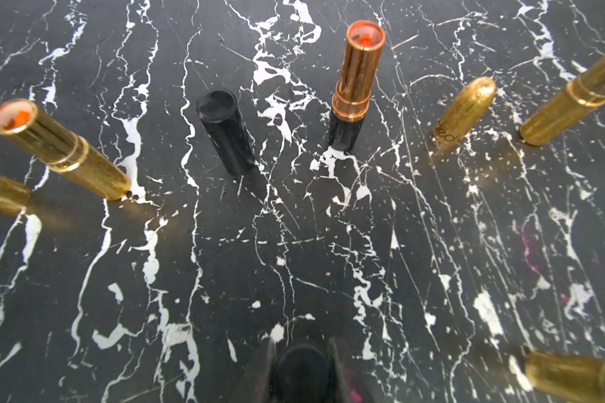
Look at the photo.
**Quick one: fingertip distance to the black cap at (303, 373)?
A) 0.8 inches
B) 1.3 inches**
A

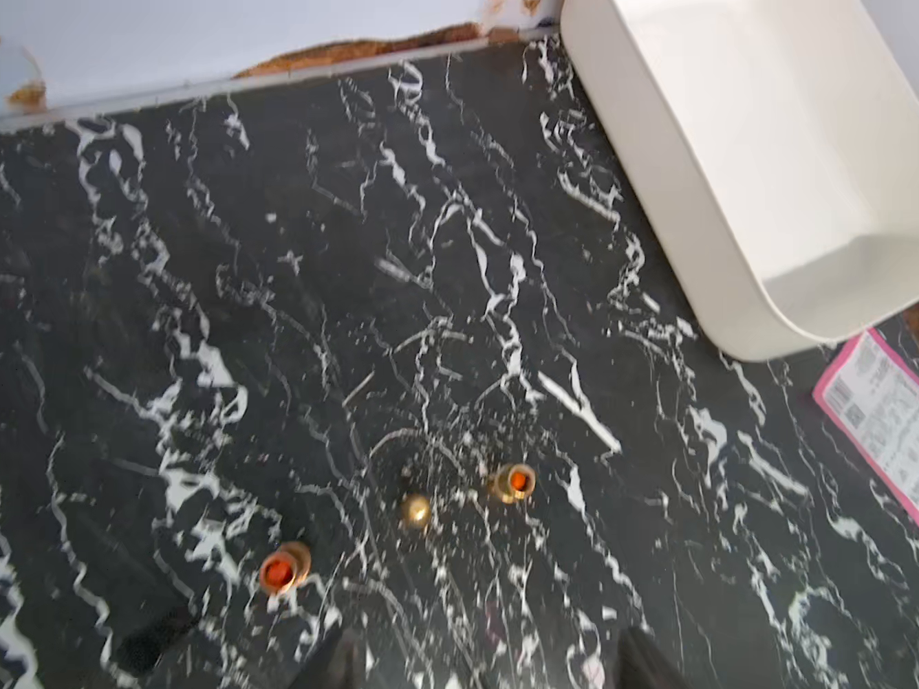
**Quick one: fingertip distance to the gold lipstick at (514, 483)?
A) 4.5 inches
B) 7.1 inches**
B

